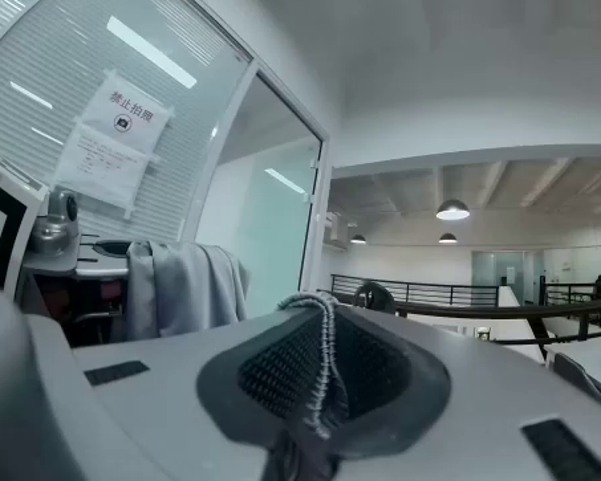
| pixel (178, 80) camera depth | 70 cm |
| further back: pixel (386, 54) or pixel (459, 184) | pixel (459, 184) |
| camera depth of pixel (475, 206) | 452 cm |
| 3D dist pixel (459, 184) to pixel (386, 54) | 382 cm |
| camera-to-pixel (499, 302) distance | 397 cm |
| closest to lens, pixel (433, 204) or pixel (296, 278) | pixel (296, 278) |
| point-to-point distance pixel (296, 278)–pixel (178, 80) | 144 cm |
